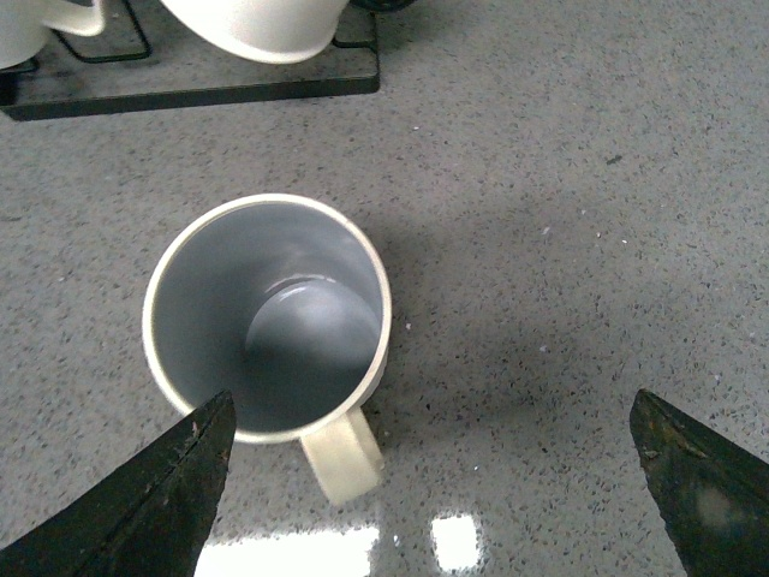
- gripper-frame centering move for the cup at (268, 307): left: 7.0 centimeters; down: 6.3 centimeters
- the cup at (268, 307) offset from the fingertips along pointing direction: 14.0 centimeters
